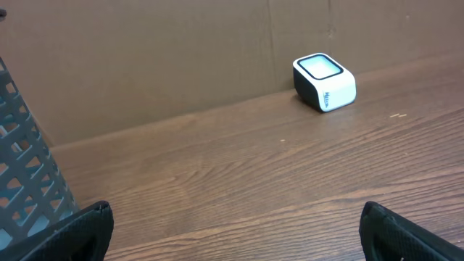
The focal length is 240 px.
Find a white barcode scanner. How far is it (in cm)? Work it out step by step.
Pixel: (324, 82)
Edges: (297, 90), (350, 72)
Apparent span = sqrt((350 - 297)**2 + (90 - 72)**2) = 56 px
True span ~ 11.8 cm
Depth = focal length * true span / apparent span = 240 * 11.8 / 56 = 50.6 cm
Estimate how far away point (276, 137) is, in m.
0.44
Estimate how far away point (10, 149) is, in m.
0.21
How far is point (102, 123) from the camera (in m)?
0.64
